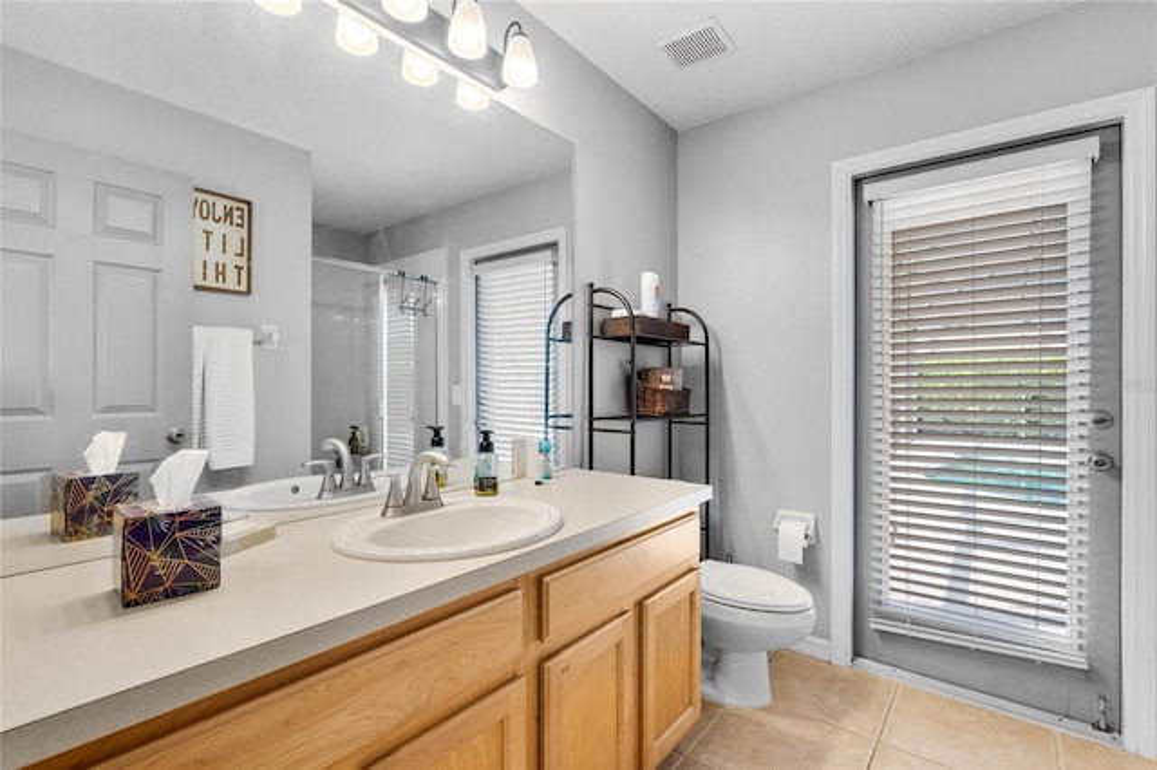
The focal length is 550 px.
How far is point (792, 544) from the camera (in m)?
2.254
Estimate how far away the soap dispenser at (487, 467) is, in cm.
164.6
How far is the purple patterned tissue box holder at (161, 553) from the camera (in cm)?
81.5
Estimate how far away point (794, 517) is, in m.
2.304
